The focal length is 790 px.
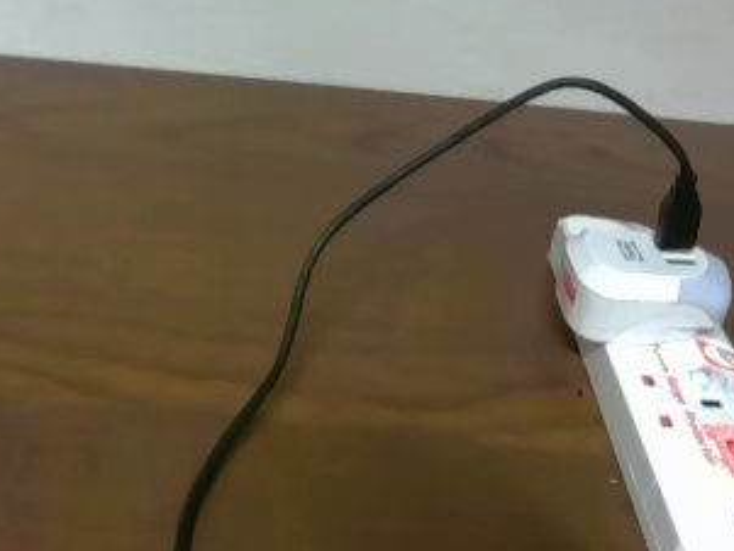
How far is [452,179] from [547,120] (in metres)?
0.12

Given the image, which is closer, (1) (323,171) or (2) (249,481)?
(2) (249,481)

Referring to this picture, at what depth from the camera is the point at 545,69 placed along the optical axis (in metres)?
0.60

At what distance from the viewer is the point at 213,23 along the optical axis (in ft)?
1.89

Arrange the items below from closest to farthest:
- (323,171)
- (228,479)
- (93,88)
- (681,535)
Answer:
(681,535), (228,479), (323,171), (93,88)

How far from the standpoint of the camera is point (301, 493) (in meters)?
0.30

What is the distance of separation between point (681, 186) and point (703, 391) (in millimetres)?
85

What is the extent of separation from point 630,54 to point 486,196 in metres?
0.20

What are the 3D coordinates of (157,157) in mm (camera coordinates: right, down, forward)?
(-132, -75, 490)

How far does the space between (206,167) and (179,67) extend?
0.504 feet

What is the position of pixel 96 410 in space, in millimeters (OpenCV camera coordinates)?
(-109, 54, 319)

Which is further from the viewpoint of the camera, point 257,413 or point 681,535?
point 257,413

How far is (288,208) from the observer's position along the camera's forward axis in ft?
1.49

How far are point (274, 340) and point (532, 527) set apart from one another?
137mm

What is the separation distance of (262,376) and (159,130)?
24.2 cm

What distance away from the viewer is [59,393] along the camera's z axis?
325 mm

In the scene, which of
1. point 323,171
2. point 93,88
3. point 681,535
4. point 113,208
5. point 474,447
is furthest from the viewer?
point 93,88

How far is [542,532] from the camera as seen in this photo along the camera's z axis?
29.5 centimetres

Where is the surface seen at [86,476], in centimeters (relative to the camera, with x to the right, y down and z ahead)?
(-10.3, 7.3, 29.3)

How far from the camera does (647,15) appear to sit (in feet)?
1.88

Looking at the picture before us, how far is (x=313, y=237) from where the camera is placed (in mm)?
433

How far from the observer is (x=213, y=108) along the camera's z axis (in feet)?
1.81

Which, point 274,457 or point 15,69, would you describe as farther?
point 15,69
